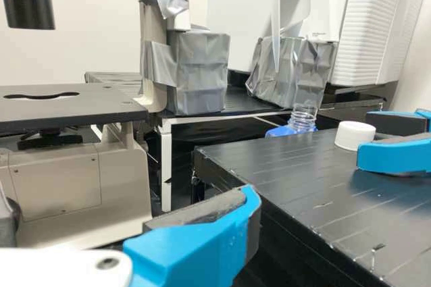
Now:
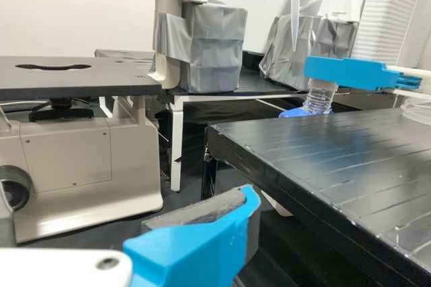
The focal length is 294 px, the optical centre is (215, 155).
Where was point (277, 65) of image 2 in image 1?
[263, 84]
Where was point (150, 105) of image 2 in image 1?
[139, 127]
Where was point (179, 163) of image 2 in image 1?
[169, 184]
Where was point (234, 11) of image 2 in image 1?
[217, 37]
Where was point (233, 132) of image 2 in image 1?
[218, 156]
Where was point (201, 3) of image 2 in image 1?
[185, 31]
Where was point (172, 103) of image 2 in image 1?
[160, 126]
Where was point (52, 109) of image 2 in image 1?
[40, 137]
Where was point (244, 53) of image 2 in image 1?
[230, 72]
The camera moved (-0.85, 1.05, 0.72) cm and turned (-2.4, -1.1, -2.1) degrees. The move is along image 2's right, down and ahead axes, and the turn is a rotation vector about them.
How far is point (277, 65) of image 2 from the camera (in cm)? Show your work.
Match in image 1: (263, 84)
Lens distortion: small
Without the rotation = (263, 84) rotated by (2.4, 1.1, 2.1) degrees = (272, 73)
Shift in y = 73 - 65 = 8 px, too small to triangulate
Estimated depth ≈ 53.4 cm
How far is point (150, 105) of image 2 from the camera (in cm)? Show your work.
Match in image 1: (139, 127)
Lens distortion: small
Without the rotation = (139, 127) rotated by (2.4, 1.1, 2.1) degrees = (146, 112)
Shift in y = 112 - 105 = 7 px, too small to triangulate
Estimated depth ≈ 42.4 cm
